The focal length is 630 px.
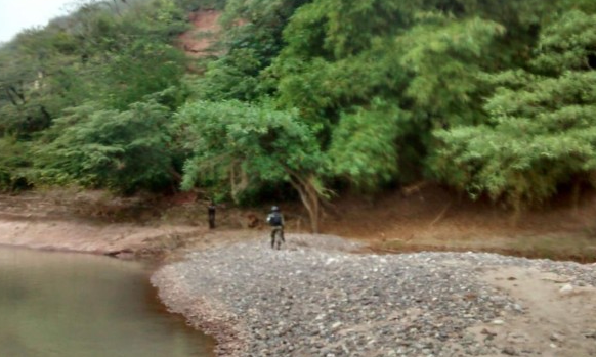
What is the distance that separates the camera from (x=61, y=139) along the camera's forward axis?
91.8 feet

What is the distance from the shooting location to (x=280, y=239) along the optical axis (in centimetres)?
1985

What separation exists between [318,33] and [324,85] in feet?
10.9

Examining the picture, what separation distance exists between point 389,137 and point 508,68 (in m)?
4.41

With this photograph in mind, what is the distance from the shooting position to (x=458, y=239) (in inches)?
854

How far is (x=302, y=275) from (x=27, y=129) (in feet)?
85.8

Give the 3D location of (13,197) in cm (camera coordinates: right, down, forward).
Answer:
(-1476, 101, 3289)

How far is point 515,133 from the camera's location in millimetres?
17165

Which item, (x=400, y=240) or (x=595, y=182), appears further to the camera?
(x=400, y=240)

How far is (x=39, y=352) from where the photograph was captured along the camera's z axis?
38.2 feet

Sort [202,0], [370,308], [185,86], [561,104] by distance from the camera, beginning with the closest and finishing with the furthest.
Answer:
[370,308], [561,104], [185,86], [202,0]

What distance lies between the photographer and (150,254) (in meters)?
24.2

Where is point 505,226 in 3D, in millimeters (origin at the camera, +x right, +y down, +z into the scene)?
(7228, 1678, 22028)

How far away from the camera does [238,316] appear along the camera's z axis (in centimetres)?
1302

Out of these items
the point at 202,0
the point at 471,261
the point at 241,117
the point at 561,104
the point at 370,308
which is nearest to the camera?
the point at 370,308

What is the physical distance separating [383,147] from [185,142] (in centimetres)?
907

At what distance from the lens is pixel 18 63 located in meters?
36.4

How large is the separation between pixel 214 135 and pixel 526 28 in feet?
36.1

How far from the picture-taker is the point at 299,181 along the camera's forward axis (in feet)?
78.0

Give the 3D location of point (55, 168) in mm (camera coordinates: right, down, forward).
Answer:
(-10709, -453, 28003)

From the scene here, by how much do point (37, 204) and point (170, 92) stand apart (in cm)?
959

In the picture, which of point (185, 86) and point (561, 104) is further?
point (185, 86)

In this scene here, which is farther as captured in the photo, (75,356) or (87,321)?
(87,321)
